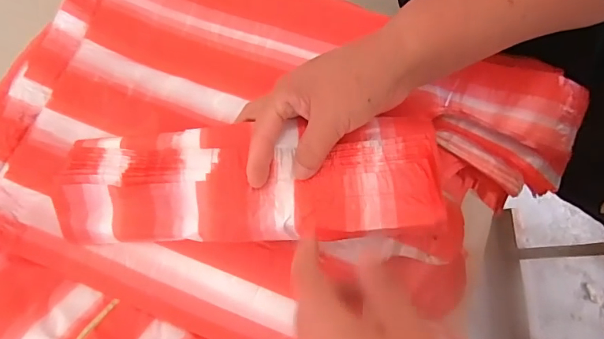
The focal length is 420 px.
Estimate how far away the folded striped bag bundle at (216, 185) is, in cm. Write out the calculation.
Endpoints: (53, 194), (439, 180)
Physical span ≈ 30.2 cm
Span in pixels = sqrt((439 - 53)^2 + (194 - 180)^2) = 386 px
Distance = focal length * physical span / span in pixels = 420 * 30.2 / 386 = 32.9 cm
